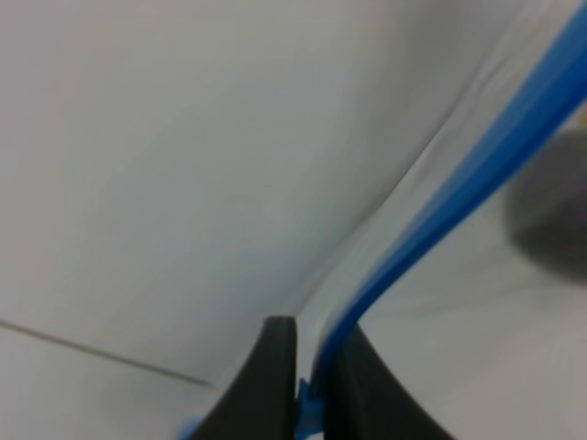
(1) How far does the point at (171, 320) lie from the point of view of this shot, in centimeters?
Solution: 37.9
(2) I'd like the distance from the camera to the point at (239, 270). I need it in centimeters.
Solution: 37.9
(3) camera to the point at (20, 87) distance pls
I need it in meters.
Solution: 0.307
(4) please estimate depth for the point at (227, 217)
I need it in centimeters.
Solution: 36.3
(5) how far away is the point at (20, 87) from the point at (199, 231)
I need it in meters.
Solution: 0.130
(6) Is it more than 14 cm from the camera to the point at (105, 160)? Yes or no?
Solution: Yes
